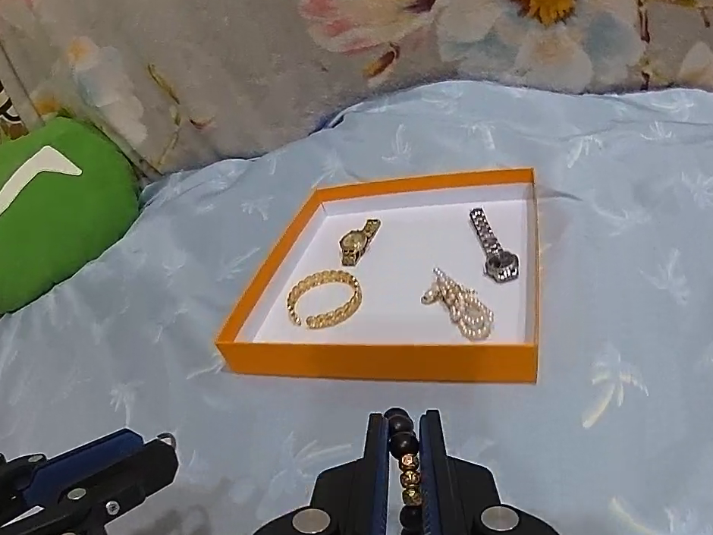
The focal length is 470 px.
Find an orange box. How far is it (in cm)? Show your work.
Pixel: (395, 281)
Edges: (256, 272), (539, 276)
Size in the image = √((539 - 256)² + (276 - 272)²) = 283 px
Actual size ≈ 21.3 cm
Distance from the camera = focal length × actual size / size in the image = 470 × 21.3 / 283 = 35.4 cm
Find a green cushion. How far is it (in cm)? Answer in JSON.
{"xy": [45, 202], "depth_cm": 50.5}
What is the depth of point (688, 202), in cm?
32.5
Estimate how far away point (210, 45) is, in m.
0.463
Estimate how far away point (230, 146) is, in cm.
58.0
